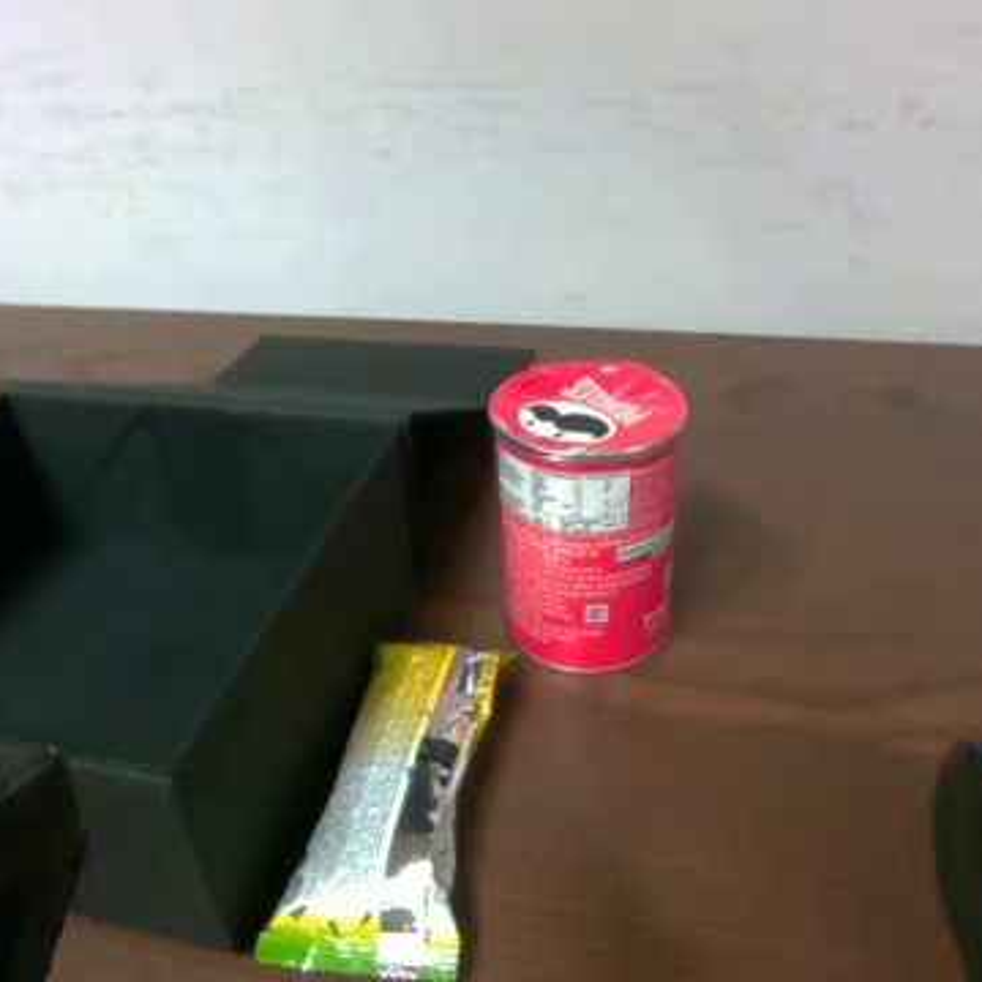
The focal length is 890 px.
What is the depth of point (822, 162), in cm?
54.5
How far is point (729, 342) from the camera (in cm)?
59.2
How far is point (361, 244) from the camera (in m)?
0.650
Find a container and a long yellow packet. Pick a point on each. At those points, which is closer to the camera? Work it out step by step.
Container: pixel (587, 418), depth ≈ 31.3 cm
Long yellow packet: pixel (364, 923), depth ≈ 24.9 cm
Depths: 24.9 < 31.3
Closer: long yellow packet
